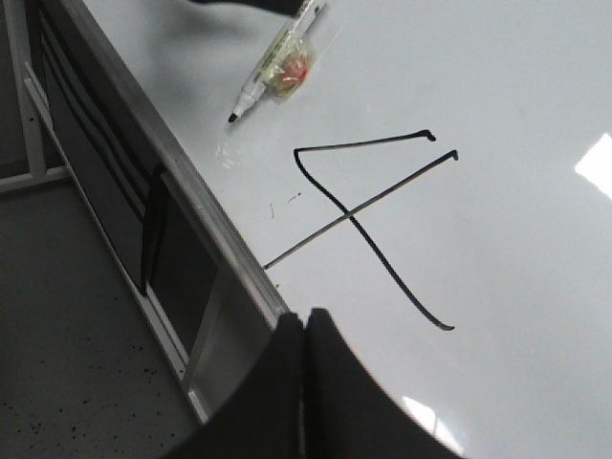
Looking through the camera, pixel (188,23) is about 41.9cm away.
Pixel (510,115) sits 31.3cm from the camera.
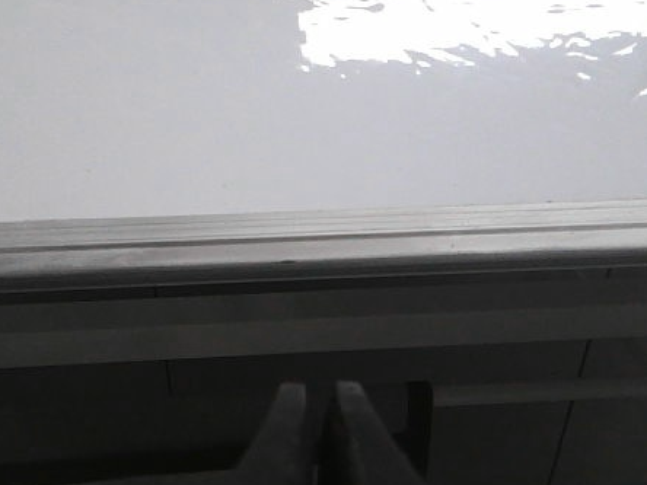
Looking through the camera, pixel (212,73) is about 24.5cm away.
Pixel (86,91) sits 24.2cm from the camera.
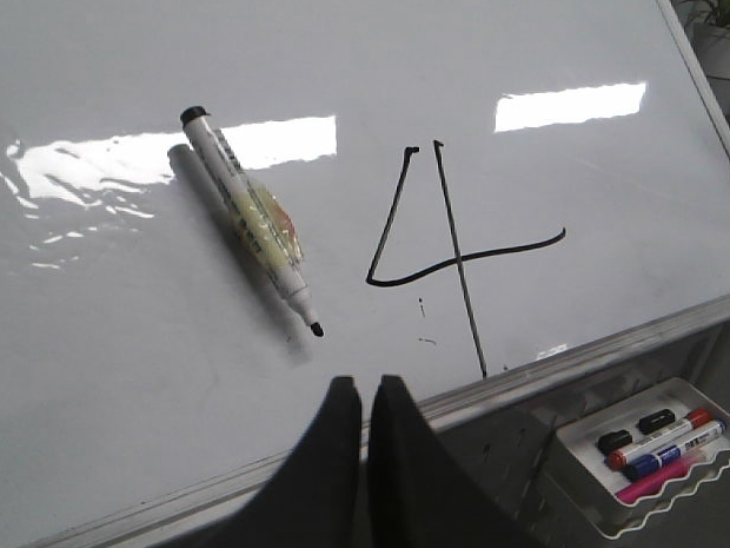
Looking through the camera, pixel (448,12) is about 42.3cm away.
Pixel (392,429) sits 9.2cm from the camera.
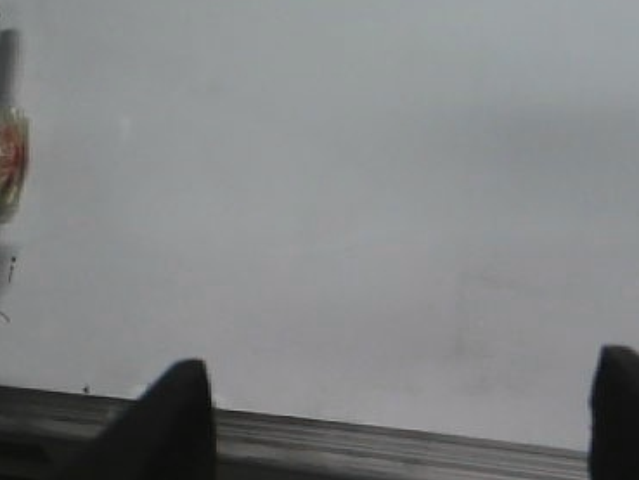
Looking through the camera, pixel (265,127) is about 35.0cm away.
Pixel (224,21) sits 36.2cm from the camera.
